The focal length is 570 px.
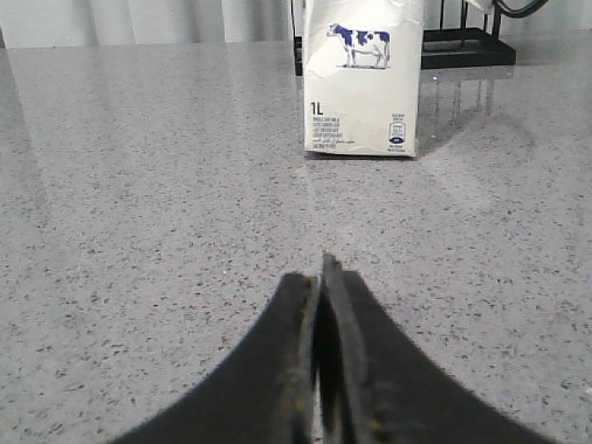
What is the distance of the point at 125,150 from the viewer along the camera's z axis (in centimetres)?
42.0

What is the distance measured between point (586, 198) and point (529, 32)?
472mm

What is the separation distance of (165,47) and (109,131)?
0.31m

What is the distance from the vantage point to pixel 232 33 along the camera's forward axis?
736 millimetres

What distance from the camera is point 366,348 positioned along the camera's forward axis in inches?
3.38

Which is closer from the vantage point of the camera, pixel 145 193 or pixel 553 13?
pixel 145 193

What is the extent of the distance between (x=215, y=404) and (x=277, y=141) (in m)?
0.36

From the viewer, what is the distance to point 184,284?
10.54 inches

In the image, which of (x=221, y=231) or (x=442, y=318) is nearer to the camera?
(x=442, y=318)

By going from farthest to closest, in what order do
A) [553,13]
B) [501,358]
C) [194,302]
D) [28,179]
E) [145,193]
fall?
[553,13], [28,179], [145,193], [194,302], [501,358]

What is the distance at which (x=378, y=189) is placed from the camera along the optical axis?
0.34 metres

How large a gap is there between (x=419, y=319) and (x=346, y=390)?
163 mm

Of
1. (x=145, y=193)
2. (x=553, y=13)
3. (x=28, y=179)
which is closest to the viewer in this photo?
(x=145, y=193)

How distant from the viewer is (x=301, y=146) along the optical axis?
0.41 m

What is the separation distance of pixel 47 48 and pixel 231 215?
0.56 meters

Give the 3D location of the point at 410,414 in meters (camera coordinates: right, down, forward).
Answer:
(0.013, 0.022, 0.068)

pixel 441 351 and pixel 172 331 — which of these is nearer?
pixel 441 351

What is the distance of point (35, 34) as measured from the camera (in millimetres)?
748

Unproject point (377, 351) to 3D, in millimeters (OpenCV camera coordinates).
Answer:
(12, 19, 85)

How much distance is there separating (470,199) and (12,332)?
9.30 inches

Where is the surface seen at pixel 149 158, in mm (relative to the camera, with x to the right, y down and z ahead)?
(-103, -45, 405)

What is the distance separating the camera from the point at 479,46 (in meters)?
0.63

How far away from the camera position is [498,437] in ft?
0.21
